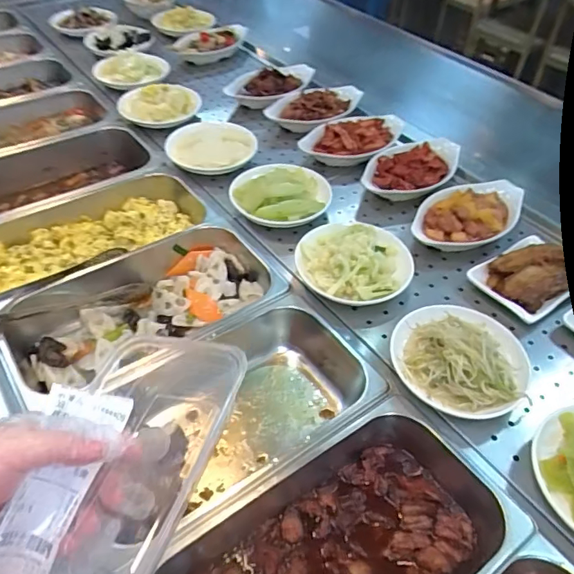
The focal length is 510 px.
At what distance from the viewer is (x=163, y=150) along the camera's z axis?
0.82 metres

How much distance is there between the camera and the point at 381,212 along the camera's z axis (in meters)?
0.76

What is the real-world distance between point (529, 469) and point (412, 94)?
1415mm

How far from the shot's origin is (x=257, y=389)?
0.60 meters

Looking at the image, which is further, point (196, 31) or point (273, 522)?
point (196, 31)

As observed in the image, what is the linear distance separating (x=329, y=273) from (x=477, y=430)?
239 mm

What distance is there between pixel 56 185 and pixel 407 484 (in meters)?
0.72

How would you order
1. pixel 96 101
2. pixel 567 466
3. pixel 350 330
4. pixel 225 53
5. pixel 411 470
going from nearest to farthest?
1. pixel 567 466
2. pixel 411 470
3. pixel 350 330
4. pixel 96 101
5. pixel 225 53

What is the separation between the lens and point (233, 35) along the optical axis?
1.11m

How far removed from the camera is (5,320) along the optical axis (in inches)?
22.61

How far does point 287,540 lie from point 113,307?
36.2cm

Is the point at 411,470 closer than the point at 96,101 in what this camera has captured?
Yes

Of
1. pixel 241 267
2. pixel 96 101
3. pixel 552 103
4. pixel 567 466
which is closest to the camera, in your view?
pixel 567 466

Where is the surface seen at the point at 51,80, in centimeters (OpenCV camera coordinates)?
(-47.3, -41.5, 102.4)

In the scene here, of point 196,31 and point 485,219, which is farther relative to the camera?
point 196,31

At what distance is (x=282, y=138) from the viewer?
90.7cm

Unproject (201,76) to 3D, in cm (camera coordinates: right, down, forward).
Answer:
(-17.5, -42.8, 104.1)

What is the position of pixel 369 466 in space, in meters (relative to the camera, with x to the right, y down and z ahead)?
(0.083, 0.182, 0.517)

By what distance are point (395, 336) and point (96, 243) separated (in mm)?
447

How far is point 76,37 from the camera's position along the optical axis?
1107 mm

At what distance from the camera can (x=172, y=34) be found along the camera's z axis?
1164 millimetres

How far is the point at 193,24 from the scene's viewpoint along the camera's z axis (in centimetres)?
113.9

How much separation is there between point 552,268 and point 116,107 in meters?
0.75
